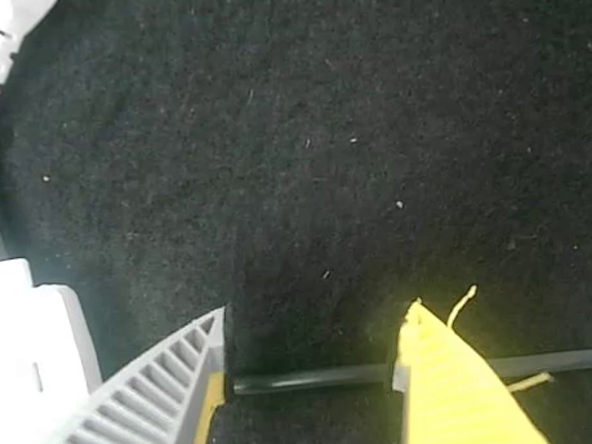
Which is further off, pixel <204, 399> or pixel <182, 52>? pixel <182, 52>
Pixel <508, 5> and pixel <174, 315>: distance, in centimetres? 11.0
Along the viewing direction, how far away is pixel <78, 90>, in centimetres? 13.7
distance from camera to pixel <368, 297>, in centimetres? 14.1
Straight-line distance, pixel <368, 297> to pixel <204, 399>, in centimetres? 5.1
